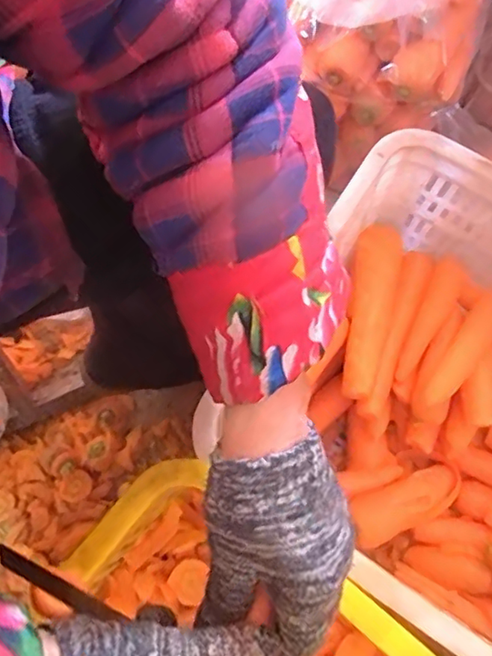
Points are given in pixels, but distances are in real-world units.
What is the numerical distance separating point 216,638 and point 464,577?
0.431 metres

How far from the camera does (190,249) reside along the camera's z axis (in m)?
0.269

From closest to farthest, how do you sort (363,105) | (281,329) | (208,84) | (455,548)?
(208,84)
(281,329)
(363,105)
(455,548)

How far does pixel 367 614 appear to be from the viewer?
0.394 metres

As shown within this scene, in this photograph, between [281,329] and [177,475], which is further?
[177,475]

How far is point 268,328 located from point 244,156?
8.3 cm

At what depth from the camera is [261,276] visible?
0.878 ft

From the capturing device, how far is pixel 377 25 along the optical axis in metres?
0.513

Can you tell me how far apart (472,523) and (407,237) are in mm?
330

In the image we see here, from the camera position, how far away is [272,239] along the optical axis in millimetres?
265

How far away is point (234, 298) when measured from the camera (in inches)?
10.62

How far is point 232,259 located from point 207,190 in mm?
35

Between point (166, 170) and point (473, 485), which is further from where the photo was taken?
point (473, 485)

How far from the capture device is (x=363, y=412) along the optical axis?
0.606 metres

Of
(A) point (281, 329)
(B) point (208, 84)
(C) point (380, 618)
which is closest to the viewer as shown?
(B) point (208, 84)

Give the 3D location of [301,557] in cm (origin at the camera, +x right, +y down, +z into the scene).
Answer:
(2.7, 10.8, 27.8)

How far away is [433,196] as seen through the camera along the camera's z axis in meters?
0.556

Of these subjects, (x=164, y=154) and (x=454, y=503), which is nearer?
(x=164, y=154)

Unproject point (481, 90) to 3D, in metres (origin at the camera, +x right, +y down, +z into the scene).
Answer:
(0.338, -0.342, 0.765)

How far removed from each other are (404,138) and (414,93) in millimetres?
92

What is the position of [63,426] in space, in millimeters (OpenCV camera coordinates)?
(-225, 118, 709)

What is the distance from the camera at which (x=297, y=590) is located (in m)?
0.277

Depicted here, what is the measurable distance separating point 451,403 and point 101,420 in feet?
1.365
